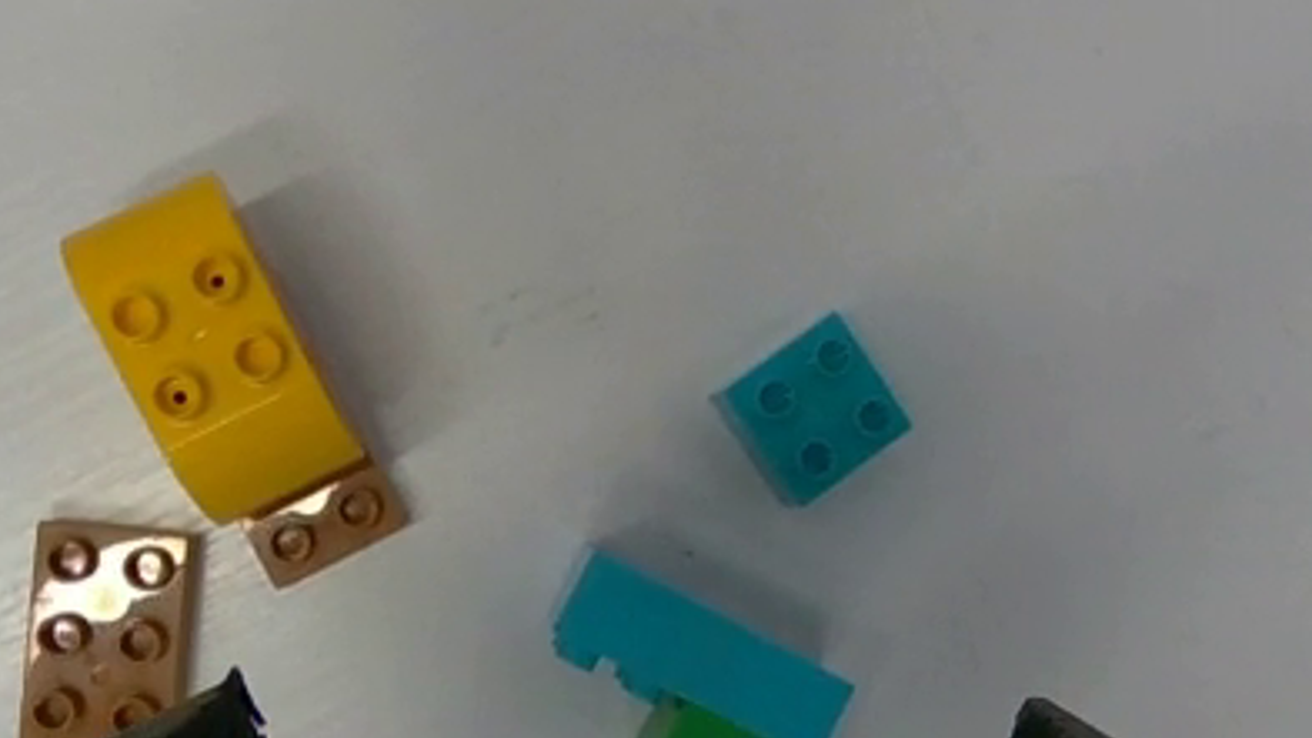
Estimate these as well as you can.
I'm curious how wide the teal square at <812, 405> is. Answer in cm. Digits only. 3.4
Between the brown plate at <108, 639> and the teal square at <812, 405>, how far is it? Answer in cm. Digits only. 16.0
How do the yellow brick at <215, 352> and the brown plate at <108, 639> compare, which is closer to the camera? yellow brick
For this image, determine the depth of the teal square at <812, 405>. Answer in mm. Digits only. 288
